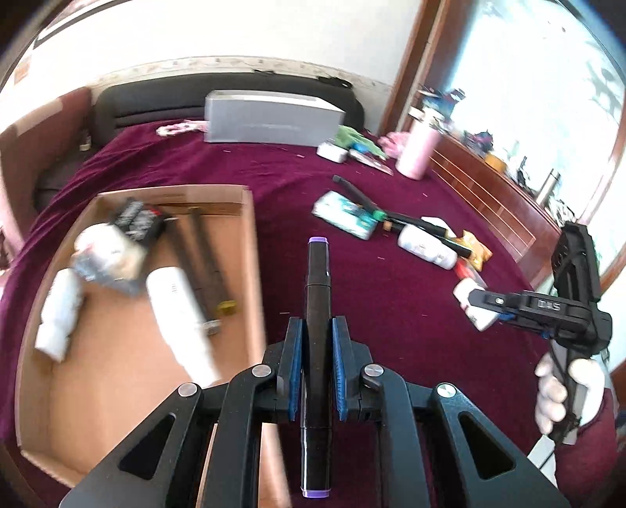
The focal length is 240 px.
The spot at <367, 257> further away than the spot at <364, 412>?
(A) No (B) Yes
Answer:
B
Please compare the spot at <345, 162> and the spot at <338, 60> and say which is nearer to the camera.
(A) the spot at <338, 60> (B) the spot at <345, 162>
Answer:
B
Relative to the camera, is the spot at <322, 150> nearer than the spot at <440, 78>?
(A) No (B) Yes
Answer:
B
